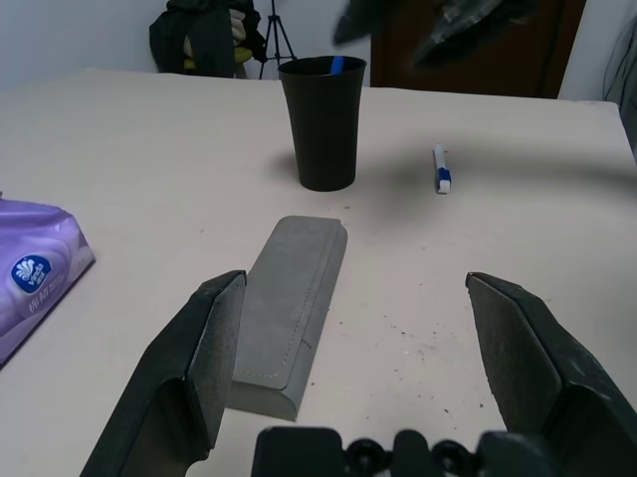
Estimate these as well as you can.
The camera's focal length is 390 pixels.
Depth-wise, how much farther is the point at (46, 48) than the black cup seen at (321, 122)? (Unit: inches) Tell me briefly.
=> Just about 38 inches.
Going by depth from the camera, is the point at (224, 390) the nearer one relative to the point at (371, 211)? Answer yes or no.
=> yes
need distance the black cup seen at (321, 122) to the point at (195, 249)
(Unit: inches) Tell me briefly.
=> Close to 6 inches.
